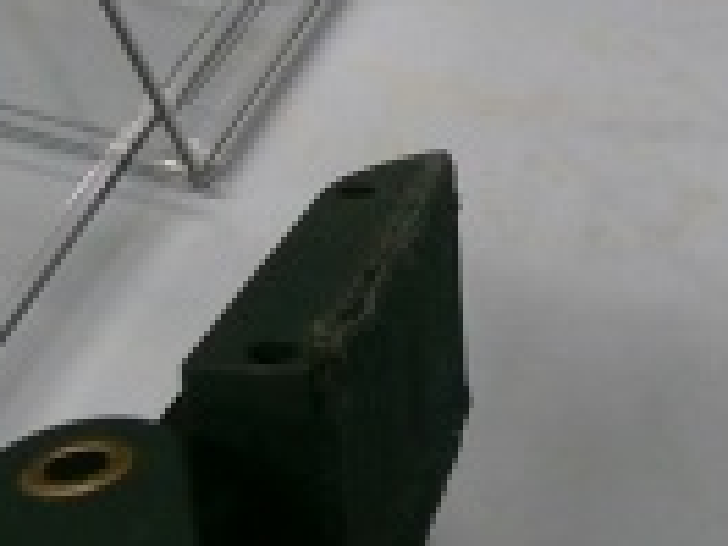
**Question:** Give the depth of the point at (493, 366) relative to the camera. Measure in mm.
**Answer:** 150 mm

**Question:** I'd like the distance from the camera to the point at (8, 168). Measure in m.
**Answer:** 0.184 m

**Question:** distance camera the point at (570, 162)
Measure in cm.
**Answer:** 16.4 cm

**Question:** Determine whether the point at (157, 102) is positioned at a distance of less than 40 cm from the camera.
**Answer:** yes

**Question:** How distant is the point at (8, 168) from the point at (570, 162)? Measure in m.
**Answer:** 0.079 m

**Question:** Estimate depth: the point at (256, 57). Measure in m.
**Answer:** 0.187 m

